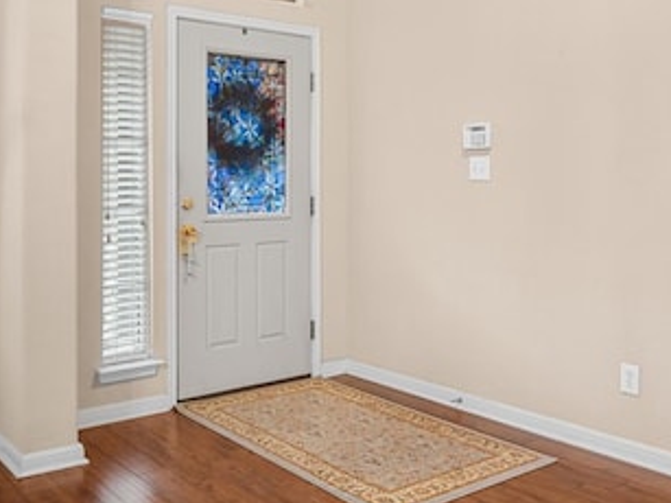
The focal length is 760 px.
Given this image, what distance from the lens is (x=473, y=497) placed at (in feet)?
10.4

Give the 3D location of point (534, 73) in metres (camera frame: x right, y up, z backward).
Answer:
(0.98, 0.89, -3.82)

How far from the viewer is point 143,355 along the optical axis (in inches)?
160

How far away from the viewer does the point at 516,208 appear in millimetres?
3972

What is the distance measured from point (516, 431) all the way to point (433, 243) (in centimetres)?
109

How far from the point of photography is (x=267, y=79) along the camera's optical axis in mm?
4490

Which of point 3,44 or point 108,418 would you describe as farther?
point 108,418

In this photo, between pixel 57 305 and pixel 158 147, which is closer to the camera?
pixel 57 305

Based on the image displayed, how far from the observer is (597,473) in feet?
11.3

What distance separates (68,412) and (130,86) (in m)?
1.67

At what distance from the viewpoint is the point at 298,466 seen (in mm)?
3405

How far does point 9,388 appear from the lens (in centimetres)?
335

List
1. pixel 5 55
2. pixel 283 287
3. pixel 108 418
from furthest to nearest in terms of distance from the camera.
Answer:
1. pixel 283 287
2. pixel 108 418
3. pixel 5 55

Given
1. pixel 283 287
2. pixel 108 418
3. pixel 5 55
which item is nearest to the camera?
pixel 5 55

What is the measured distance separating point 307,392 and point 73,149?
2003 millimetres

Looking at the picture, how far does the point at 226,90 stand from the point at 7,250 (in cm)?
158

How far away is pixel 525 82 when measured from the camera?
12.7 feet

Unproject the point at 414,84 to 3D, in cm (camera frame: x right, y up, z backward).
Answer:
(45, 98, -441)

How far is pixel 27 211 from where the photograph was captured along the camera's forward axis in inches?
125

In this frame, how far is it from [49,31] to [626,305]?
283cm

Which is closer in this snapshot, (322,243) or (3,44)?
(3,44)

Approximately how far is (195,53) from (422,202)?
1545mm

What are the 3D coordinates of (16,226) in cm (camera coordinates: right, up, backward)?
(-139, 11, -323)
